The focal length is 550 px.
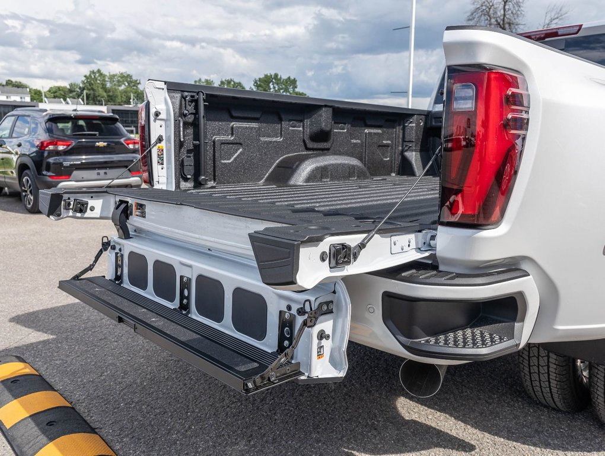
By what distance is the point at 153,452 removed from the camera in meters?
2.52

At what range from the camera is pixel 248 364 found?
2.06m

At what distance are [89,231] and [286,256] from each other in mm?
6983

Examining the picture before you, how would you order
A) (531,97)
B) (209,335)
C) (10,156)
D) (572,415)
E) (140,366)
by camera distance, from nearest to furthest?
(531,97) < (209,335) < (572,415) < (140,366) < (10,156)

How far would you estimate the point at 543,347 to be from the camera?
7.48 ft

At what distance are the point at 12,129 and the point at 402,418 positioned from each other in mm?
9558

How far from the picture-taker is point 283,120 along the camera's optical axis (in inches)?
161

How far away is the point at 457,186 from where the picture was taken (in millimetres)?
1918

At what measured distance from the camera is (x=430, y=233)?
210 centimetres

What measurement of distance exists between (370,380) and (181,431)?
112 centimetres

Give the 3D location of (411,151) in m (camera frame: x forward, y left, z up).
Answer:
(5.11, -1.01, 0.72)

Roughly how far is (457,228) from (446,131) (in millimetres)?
343

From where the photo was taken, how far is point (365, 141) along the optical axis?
4.74m

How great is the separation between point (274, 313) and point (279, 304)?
0.16ft

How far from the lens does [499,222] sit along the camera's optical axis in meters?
1.90

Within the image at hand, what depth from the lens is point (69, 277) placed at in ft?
17.6

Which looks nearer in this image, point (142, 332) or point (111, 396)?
point (142, 332)

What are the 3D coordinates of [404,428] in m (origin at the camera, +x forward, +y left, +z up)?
(2.71, -0.50, -0.99)

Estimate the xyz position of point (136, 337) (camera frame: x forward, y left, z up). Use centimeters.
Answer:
(387, 117, -77)

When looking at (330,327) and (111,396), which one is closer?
(330,327)

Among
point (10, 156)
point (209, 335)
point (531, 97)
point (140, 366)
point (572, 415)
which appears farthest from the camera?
point (10, 156)

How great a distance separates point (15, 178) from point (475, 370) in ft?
29.4

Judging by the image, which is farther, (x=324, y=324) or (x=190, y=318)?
(x=190, y=318)
